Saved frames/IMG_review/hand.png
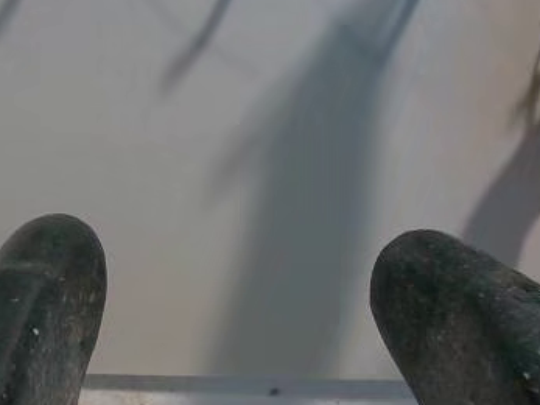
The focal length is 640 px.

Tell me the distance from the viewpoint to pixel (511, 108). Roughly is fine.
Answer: Close to 25 centimetres.
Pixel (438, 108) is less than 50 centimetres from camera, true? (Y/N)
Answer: Y
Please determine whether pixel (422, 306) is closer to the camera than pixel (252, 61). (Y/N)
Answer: Y
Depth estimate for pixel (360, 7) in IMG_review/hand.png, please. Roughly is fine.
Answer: It's roughly 22 centimetres from the lens.
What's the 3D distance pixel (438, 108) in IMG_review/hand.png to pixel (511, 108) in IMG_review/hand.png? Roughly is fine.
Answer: Estimated: 3 centimetres.
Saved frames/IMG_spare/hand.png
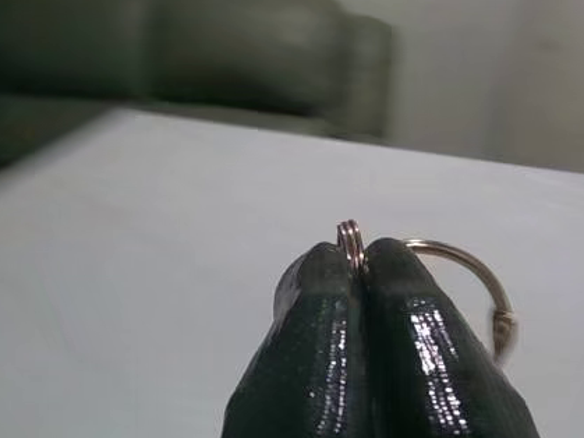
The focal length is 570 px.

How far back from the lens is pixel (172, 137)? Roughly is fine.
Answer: About 88 centimetres.
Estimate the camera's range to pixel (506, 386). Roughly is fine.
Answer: 7 centimetres from the camera.
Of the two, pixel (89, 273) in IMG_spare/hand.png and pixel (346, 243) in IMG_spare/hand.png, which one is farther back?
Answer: Probably pixel (89, 273) in IMG_spare/hand.png.
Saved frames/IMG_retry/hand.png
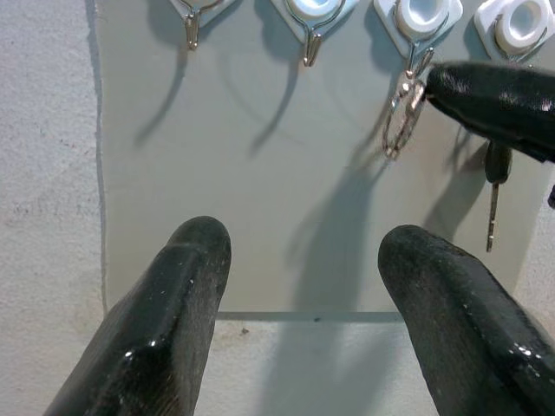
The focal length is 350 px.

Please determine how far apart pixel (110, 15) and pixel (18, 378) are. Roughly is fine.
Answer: Straight line: 26 centimetres.
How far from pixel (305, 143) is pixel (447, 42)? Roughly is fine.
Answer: approx 11 centimetres
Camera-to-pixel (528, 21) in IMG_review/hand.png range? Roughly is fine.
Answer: Somewhere near 24 centimetres.
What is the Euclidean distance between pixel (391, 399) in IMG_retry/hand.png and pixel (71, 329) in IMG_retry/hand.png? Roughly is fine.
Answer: roughly 26 centimetres
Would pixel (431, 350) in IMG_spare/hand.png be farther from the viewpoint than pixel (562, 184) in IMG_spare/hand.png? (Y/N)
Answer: N
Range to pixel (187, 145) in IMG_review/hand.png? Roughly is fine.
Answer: 23 centimetres from the camera.
